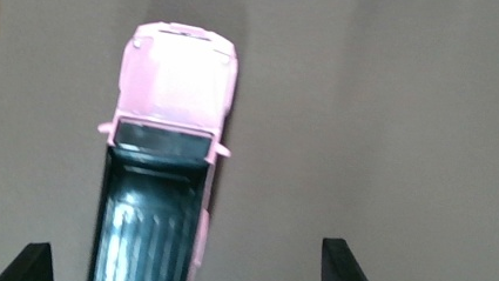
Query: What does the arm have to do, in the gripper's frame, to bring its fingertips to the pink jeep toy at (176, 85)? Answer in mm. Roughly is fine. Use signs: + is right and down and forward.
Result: -8, -56, +39
